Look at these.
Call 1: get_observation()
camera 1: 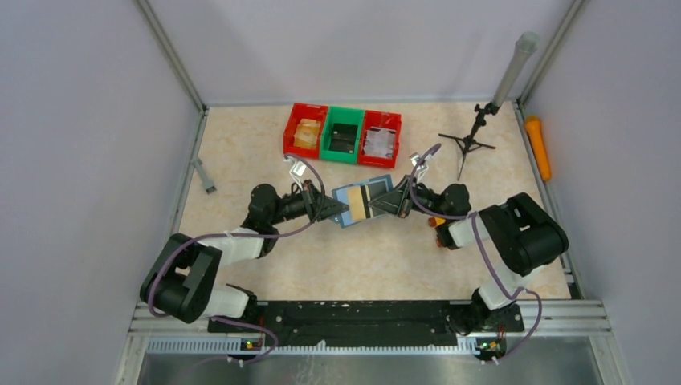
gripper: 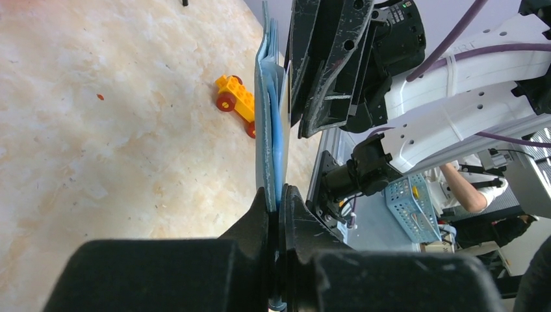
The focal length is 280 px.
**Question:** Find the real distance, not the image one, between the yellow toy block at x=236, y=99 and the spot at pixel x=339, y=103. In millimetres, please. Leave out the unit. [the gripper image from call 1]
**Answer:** 209

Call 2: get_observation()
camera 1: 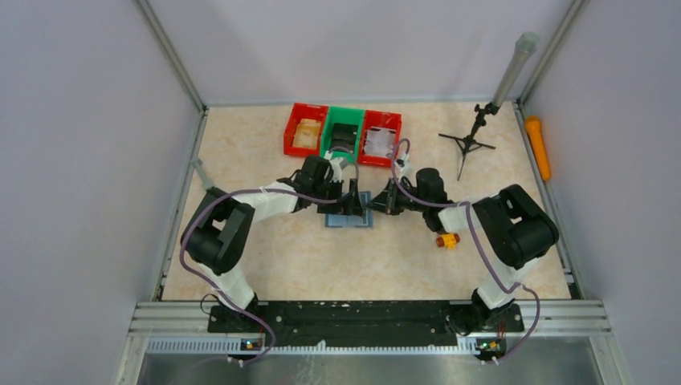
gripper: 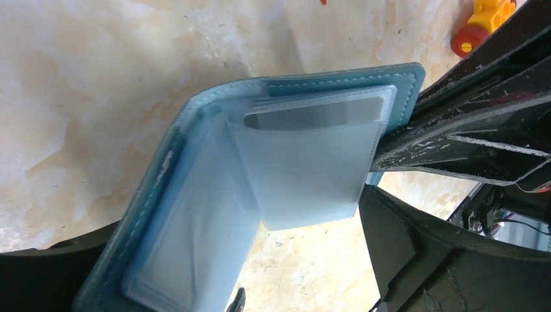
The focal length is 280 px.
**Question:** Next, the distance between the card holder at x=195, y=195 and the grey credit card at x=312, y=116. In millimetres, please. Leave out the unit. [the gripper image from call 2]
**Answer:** 51

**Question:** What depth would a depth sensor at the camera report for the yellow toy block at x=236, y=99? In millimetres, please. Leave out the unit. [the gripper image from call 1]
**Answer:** 410

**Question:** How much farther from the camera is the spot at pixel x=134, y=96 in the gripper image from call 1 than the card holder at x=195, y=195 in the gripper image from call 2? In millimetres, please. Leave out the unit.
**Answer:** 204

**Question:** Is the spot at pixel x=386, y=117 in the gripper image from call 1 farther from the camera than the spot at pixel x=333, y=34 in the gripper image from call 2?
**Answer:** yes

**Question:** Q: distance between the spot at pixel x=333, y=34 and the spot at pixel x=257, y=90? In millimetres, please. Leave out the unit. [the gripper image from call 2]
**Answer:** 105

